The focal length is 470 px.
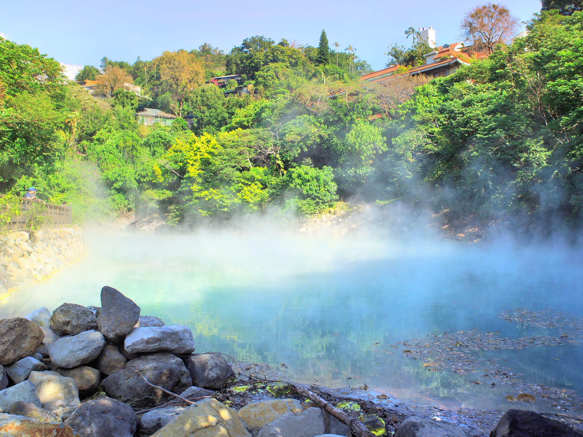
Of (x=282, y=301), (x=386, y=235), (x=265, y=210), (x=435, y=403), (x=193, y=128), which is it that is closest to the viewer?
(x=435, y=403)

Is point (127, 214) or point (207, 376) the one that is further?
point (127, 214)

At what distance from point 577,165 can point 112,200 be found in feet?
86.5

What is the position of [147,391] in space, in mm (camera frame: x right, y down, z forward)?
(-1386, 1665, 4471)

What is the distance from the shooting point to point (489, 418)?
13.9 ft

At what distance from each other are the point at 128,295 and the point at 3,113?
32.2 ft

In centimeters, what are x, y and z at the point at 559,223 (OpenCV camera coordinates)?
(873, 17, 1557)

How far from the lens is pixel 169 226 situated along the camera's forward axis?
3003cm

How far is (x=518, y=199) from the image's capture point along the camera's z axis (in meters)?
17.2

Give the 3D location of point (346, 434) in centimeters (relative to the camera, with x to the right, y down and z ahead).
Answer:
(42, 165, 361)

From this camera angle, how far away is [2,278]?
9246mm

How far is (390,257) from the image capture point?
16808mm

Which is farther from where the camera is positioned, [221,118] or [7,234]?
[221,118]

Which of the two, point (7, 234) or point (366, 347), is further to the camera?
point (7, 234)

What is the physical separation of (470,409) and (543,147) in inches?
533

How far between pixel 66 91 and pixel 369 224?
58.7ft

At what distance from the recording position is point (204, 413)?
3282mm

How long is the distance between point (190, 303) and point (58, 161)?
1846 cm

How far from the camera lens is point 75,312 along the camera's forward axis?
16.4 feet

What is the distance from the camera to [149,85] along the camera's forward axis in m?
60.1

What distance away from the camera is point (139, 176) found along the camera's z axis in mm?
31289

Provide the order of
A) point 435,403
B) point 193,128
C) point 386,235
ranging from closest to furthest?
point 435,403
point 386,235
point 193,128

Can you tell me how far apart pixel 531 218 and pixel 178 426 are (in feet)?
54.7
